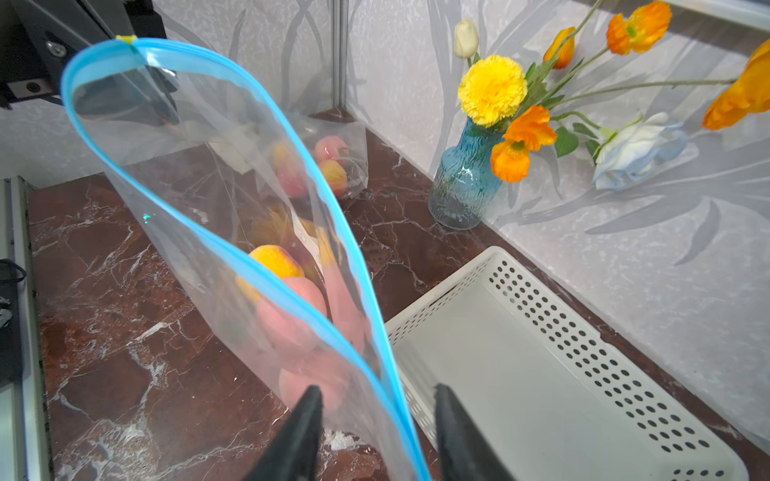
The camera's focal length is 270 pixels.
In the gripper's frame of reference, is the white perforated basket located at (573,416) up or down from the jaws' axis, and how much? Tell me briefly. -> It's 0.278 meters down.
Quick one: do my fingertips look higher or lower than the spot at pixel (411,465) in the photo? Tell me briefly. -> In the photo, the fingertips appear higher than the spot at pixel (411,465).
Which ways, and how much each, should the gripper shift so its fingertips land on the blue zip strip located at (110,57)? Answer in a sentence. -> The gripper-frame move from the fingertips to the blue zip strip located at (110,57) is 0.140 meters left, 0.106 meters up and 0.103 meters forward.
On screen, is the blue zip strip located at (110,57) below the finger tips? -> No.
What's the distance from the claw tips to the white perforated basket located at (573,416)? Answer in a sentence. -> The separation between the fingertips and the white perforated basket located at (573,416) measures 0.424 meters.
